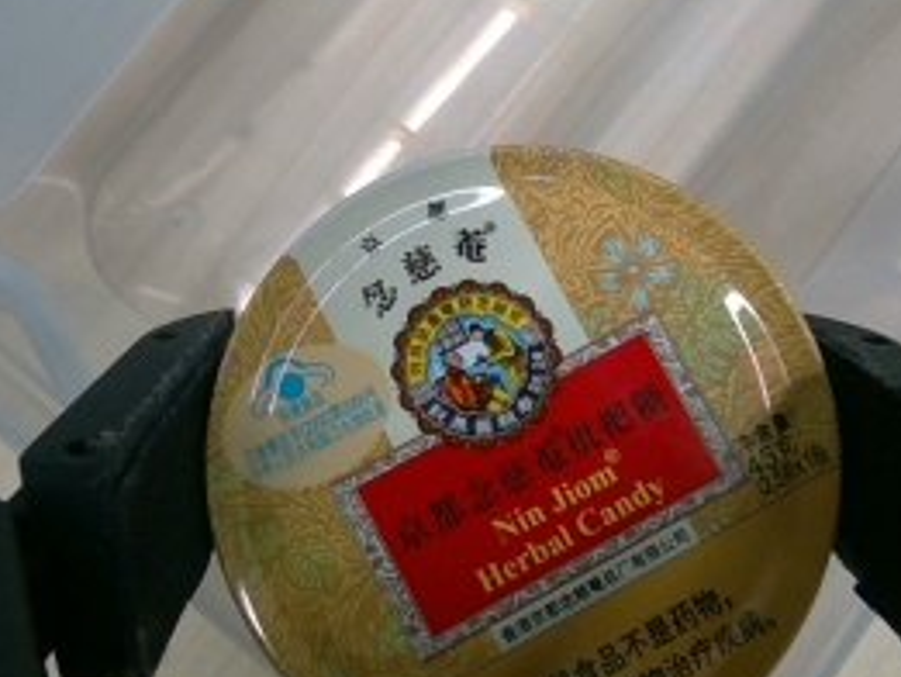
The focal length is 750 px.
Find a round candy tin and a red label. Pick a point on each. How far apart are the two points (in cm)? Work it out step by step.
Round candy tin: pixel (526, 440), depth ~ 7.7 cm
Red label: pixel (488, 516), depth ~ 7.7 cm
Gap across the image ~ 0.9 cm
Depth gap = 7.7 - 7.7 = 0.0 cm
Total distance = sqrt(gap across the image**2 + depth gap**2) = sqrt(0.9**2 + 0.0**2) = 0.9 cm
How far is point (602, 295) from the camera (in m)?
0.08
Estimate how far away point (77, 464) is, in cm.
6.5
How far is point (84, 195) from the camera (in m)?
0.21
